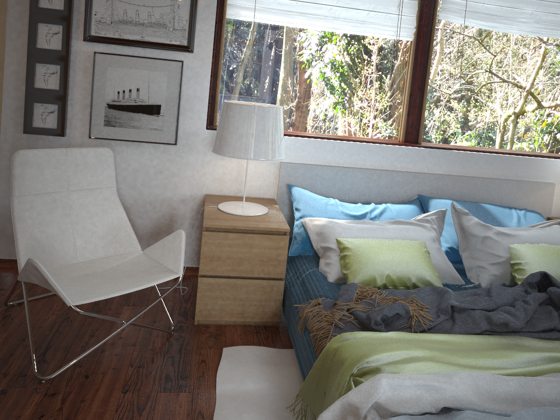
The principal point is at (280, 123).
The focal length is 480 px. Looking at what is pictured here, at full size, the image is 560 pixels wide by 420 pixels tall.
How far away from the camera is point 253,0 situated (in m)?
2.95

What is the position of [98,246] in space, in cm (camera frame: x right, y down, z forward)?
(-90, 61, 236)

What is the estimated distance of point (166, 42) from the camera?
9.15 feet

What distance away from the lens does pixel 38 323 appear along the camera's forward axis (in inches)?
87.7

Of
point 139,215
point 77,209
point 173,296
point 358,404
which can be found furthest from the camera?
point 139,215

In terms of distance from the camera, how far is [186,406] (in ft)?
5.79

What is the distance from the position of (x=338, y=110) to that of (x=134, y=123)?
1286mm

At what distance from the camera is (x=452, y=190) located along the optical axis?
10.2ft

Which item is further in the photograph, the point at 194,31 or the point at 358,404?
the point at 194,31

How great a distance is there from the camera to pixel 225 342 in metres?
2.23

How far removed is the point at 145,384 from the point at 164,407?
0.53 feet

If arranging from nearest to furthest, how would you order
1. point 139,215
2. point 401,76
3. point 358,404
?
1. point 358,404
2. point 139,215
3. point 401,76

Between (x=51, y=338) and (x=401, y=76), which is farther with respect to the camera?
(x=401, y=76)

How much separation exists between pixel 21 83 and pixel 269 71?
1.45 metres

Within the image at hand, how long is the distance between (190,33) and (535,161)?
7.91 feet

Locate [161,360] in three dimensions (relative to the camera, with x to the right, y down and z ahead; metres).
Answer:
(-0.51, 1.01, 2.04)

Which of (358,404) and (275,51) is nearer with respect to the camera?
(358,404)

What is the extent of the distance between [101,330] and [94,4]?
5.67 feet

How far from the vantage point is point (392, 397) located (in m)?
1.34

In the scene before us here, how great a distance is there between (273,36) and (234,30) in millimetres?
245

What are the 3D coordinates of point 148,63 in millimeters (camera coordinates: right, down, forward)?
(-764, -347, 2771)

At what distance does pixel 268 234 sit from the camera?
2.35 meters

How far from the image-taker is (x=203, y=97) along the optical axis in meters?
2.87
